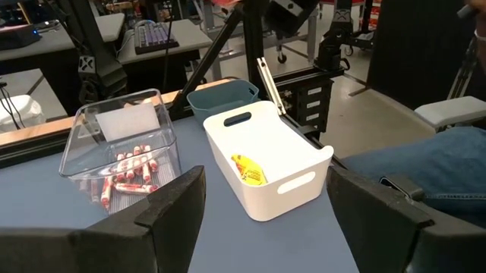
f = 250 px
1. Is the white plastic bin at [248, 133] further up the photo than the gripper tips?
yes
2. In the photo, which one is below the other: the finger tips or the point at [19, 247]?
the point at [19, 247]
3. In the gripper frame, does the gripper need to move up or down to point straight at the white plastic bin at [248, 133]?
down
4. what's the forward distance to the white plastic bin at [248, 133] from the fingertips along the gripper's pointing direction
35.3 centimeters
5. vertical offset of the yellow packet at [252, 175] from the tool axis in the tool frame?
12.2 centimeters down
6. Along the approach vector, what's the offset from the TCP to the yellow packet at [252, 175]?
23.2 centimeters
